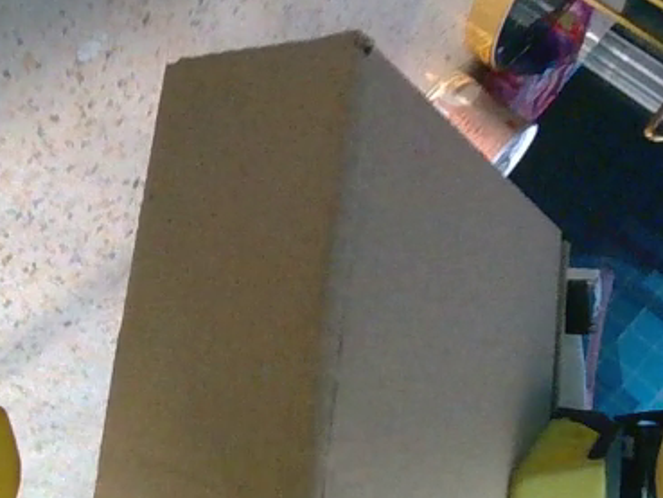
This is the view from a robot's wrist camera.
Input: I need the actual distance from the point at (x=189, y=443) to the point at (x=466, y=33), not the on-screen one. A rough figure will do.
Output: 14 inches
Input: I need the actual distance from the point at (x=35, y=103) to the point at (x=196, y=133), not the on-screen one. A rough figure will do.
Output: 3 inches
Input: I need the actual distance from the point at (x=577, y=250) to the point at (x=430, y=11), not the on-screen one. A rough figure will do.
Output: 22 inches
